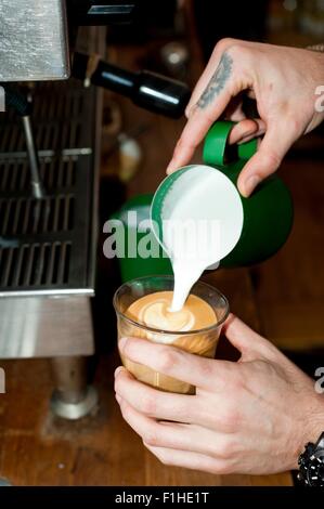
Operator: How wide do my fingers need to spread to hold the glass cup at pixel x=168, y=337 (cm)?
Robot: 8.4
